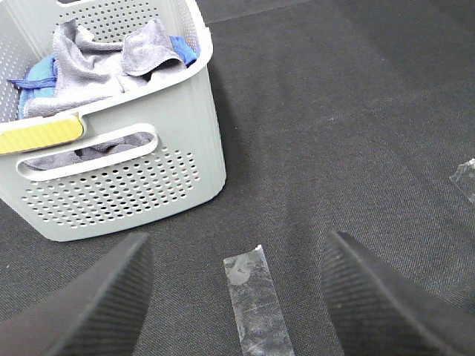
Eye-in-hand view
the grey basket at pixel <148, 148> side relative to gripper (left/right)	Left.
fingertips to the grey basket at pixel <148, 148> along approach axis	0.218m.
